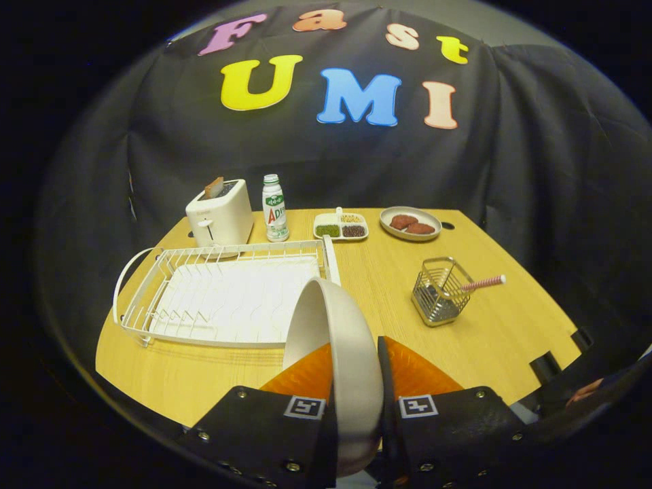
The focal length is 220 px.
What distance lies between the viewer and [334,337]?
94 millimetres

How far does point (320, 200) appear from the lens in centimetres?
91.1

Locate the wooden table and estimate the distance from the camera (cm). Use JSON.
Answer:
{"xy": [509, 333], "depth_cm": 25.3}

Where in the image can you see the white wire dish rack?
(223,296)

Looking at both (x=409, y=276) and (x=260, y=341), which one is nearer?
(x=260, y=341)

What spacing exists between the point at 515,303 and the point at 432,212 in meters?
0.507

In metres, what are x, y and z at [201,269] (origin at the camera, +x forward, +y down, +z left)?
(0.470, 0.062, 0.301)

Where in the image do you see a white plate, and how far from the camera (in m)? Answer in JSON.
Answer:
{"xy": [339, 352], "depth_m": 0.087}

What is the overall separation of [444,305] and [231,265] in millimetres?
447

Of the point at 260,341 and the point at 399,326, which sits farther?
the point at 399,326

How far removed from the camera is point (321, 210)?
0.742 meters

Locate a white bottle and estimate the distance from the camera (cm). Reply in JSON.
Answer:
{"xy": [274, 208], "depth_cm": 51.3}

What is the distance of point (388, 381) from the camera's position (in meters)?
0.078

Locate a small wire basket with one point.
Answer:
(439, 291)

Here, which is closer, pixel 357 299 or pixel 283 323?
pixel 283 323

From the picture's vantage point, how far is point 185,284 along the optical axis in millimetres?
425

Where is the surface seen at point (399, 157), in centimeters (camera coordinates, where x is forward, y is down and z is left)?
(85.3, -43.3, -30.0)

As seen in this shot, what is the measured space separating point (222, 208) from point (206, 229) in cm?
7.0

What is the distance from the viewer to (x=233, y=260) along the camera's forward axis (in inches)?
19.98

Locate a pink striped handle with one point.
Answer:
(483,283)

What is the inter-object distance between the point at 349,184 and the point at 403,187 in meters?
0.249

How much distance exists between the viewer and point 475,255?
0.484 meters

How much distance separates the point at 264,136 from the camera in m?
0.746
